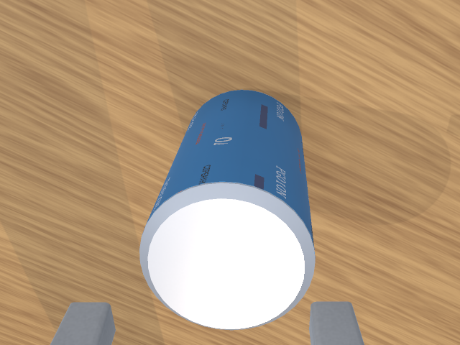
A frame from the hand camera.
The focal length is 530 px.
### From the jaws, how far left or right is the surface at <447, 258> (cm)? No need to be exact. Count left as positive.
-13

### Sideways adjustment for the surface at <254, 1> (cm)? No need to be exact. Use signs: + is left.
-1

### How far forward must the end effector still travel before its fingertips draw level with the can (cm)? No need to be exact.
7

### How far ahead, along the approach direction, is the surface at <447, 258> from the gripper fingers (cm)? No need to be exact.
17

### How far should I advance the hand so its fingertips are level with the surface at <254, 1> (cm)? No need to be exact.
20

